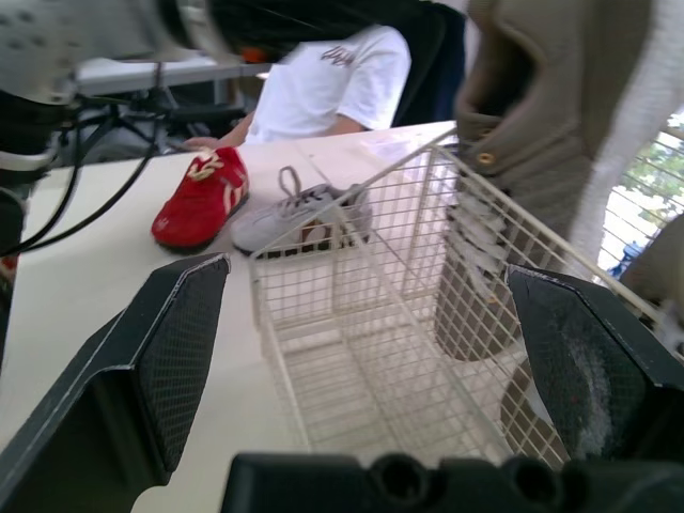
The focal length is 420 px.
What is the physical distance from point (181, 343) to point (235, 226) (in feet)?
1.38

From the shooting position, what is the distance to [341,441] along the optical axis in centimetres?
28.5

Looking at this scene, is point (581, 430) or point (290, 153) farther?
point (290, 153)

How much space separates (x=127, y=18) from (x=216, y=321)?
19.0cm

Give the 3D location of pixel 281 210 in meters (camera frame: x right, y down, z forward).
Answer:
(-0.062, -0.046, 0.453)

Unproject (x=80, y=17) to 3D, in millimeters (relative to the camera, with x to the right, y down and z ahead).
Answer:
(-126, -114, 205)

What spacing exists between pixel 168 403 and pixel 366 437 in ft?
0.81

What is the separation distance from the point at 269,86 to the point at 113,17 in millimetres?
819

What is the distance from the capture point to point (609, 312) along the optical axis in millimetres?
70

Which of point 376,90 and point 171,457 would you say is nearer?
point 171,457

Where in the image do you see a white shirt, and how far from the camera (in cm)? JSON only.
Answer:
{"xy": [330, 81], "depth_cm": 93.1}

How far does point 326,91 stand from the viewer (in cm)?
93.8

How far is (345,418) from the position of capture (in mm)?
299

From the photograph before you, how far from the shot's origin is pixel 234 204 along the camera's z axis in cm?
51.9

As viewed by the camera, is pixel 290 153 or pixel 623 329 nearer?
pixel 623 329

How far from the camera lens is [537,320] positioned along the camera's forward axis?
0.09 m

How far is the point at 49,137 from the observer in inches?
9.93

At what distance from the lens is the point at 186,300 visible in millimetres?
75
